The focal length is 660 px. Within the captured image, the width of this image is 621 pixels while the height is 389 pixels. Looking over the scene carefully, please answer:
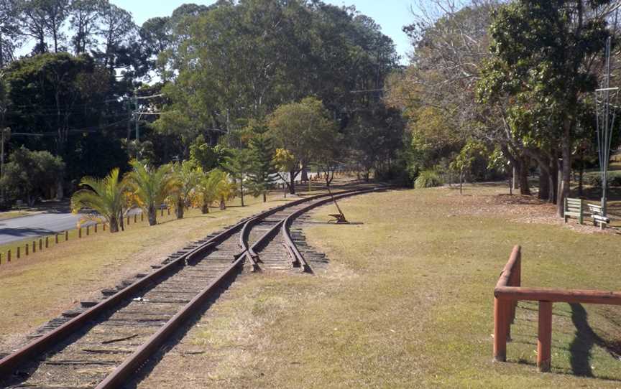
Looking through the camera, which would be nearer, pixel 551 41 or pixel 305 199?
pixel 551 41

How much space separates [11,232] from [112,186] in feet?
38.9

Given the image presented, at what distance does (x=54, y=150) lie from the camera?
200 feet

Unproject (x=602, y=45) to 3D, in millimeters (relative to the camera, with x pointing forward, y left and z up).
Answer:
(22484, -9894, 5050)

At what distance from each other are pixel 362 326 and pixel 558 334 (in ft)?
8.74

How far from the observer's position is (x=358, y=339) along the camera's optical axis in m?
8.20

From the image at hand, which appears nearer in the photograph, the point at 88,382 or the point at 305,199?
the point at 88,382

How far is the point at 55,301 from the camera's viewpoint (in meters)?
11.1

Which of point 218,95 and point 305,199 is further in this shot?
point 218,95

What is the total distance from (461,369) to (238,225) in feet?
50.8

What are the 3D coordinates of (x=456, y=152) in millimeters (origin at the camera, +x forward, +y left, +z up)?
(48938, -10781, 3099)

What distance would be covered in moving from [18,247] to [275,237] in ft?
28.5

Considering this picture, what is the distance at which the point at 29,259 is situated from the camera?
64.7 feet

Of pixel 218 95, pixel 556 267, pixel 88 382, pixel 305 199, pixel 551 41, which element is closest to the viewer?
pixel 88 382

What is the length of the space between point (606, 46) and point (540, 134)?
3.56 meters

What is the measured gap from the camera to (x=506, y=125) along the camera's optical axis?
28547mm

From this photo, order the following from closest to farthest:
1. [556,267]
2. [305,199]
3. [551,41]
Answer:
[556,267], [551,41], [305,199]

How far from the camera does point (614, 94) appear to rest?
2453 cm

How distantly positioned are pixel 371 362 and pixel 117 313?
4.32 metres

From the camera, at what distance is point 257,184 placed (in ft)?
130

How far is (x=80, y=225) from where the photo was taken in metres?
26.5

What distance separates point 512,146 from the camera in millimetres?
31000

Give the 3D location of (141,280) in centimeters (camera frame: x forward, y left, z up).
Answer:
(1165, 296, -151)
